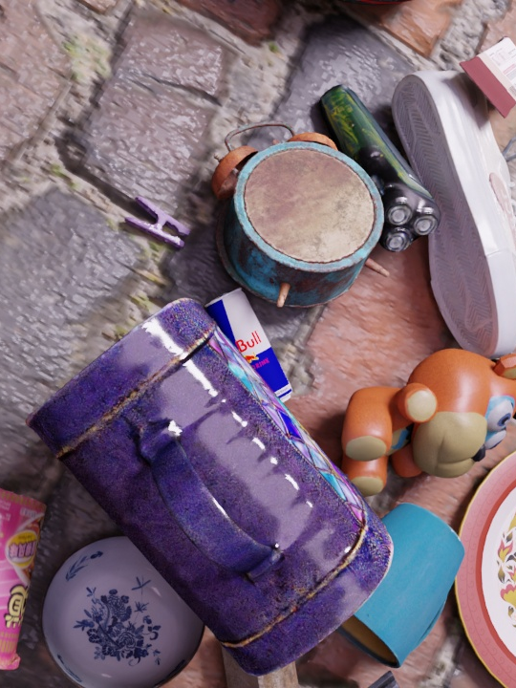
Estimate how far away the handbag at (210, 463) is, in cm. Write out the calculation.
Opposite edges: (102, 353), (338, 627)
True span ≈ 23.0 cm
Apparent span = √((338 - 102)² + (627 - 353)²) = 362 px
Focal length ≈ 880 px
Depth = focal length × true span / apparent span = 880 × 23.0 / 362 = 55.9 cm
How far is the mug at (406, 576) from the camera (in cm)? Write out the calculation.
Opposite edges: (433, 513), (376, 660)
True span ≈ 12.2 cm
Apparent span = √((433 - 376)² + (660 - 513)²) = 158 px
Depth = focal length × true span / apparent span = 880 × 12.2 / 158 = 67.9 cm
